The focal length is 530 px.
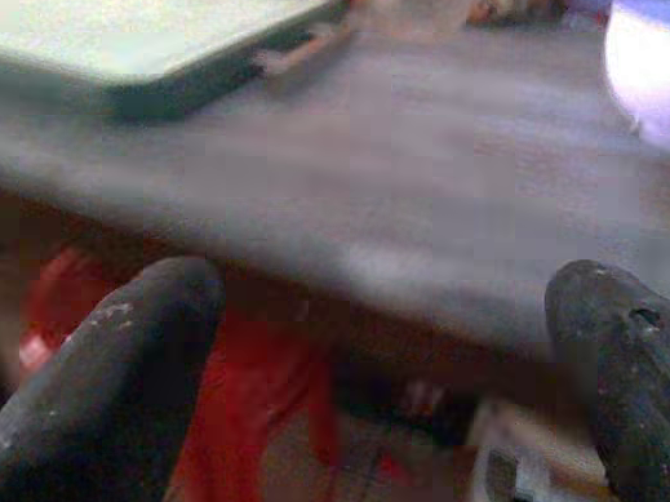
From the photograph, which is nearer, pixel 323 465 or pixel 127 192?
pixel 127 192

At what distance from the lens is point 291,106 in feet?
0.906

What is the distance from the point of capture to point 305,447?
854 mm

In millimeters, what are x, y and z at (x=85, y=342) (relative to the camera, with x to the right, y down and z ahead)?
(-31, 12, 67)

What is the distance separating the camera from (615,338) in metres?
0.074

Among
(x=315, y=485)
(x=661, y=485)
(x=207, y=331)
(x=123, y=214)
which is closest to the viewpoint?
(x=661, y=485)

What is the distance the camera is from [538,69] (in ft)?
1.252

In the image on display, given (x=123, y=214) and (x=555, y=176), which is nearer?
(x=123, y=214)

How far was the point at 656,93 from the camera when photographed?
0.848ft

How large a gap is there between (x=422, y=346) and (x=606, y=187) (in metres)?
0.134

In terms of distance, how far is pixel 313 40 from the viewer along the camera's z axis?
0.359m

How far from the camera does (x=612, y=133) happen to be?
0.973 feet

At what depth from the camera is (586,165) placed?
259 mm

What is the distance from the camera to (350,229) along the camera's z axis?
0.196 meters

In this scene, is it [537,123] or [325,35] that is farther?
[325,35]

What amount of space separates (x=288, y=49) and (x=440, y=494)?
0.738 m

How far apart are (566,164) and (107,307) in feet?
0.790

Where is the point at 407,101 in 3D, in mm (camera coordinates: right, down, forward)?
(41, -85, 299)

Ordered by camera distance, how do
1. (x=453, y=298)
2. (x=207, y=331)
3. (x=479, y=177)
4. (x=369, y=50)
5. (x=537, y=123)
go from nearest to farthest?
(x=207, y=331) < (x=453, y=298) < (x=479, y=177) < (x=537, y=123) < (x=369, y=50)

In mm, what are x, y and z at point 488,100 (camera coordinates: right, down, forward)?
(93, -91, 315)

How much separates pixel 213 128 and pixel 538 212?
15.1cm

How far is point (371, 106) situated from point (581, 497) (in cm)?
52.8
